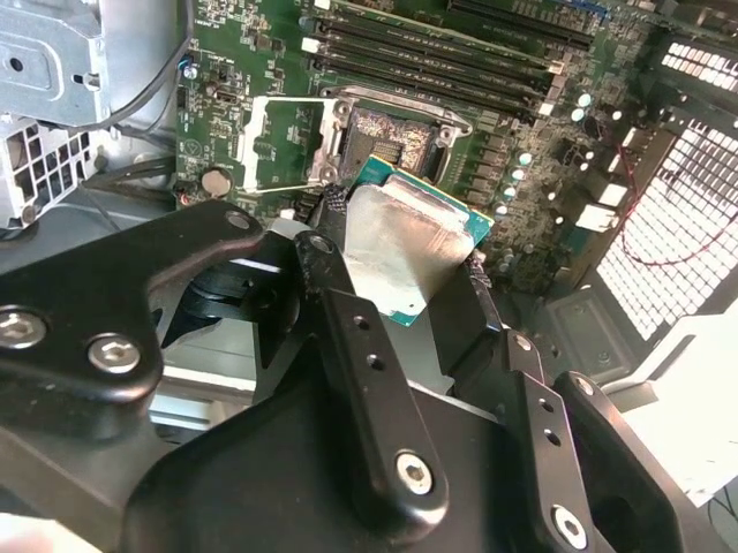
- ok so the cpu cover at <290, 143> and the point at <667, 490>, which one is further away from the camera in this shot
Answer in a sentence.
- Looking at the cpu cover at <290, 143> and the point at <667, 490>, the one further back is the cpu cover at <290, 143>.
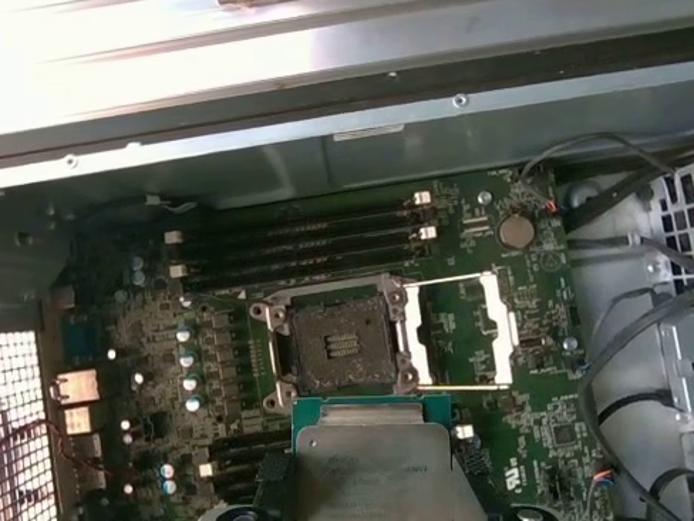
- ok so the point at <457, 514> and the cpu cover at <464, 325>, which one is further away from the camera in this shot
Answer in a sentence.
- Looking at the point at <457, 514> and the cpu cover at <464, 325>, the one further back is the cpu cover at <464, 325>.
